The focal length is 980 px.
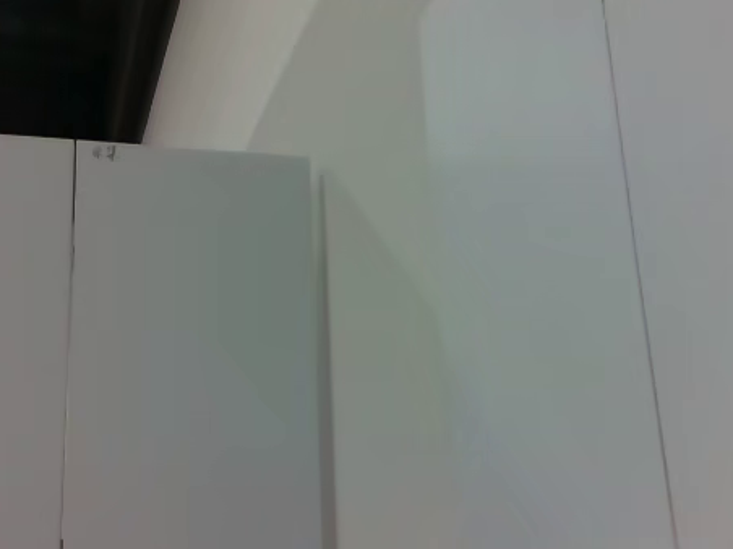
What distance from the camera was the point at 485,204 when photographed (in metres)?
0.935

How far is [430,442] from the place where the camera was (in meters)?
1.036

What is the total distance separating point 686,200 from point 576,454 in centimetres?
22.7

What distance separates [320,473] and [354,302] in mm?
260

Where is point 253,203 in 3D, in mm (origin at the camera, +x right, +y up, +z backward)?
(-170, 108, -1501)

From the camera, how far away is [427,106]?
108.8 cm

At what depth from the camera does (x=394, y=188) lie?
1.179 metres

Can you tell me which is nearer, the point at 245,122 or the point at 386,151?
the point at 386,151

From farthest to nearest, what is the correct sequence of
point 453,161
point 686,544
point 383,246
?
1. point 383,246
2. point 453,161
3. point 686,544

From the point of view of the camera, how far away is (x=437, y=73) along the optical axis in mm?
1066

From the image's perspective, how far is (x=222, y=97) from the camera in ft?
7.427

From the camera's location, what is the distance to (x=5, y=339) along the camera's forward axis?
1359 mm

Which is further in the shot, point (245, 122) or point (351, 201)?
point (245, 122)

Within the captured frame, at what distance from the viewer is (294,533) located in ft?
4.418

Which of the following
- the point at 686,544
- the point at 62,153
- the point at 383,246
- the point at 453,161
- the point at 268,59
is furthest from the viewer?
the point at 268,59

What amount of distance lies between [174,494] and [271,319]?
28.2 cm

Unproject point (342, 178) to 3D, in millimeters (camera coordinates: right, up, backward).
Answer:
(-33, 134, -1385)

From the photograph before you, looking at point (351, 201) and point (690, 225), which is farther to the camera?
point (351, 201)

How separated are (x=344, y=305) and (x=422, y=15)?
1.372 ft

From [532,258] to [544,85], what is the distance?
5.81 inches

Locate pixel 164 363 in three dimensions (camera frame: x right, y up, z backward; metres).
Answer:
(-0.283, -0.126, -1.392)

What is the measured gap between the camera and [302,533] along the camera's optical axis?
1348 mm

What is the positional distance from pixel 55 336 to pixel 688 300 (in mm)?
974
